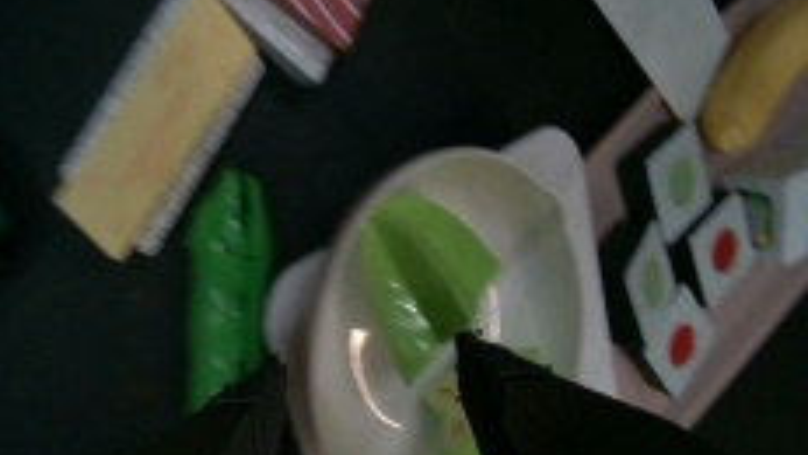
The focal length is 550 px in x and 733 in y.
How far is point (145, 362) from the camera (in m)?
0.226
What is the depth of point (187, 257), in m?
0.227
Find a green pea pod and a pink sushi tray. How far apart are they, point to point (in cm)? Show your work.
Green pea pod: pixel (229, 236), depth ≈ 20.5 cm
Pink sushi tray: pixel (767, 295), depth ≈ 33.5 cm
Offset across the image ≈ 30.1 cm
Depth offset = 33.5 - 20.5 = 13.0 cm
Straight-line distance = √(offset across the image² + depth offset²) = √(30.1² + 13.0²) = 32.8 cm
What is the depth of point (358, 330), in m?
0.215
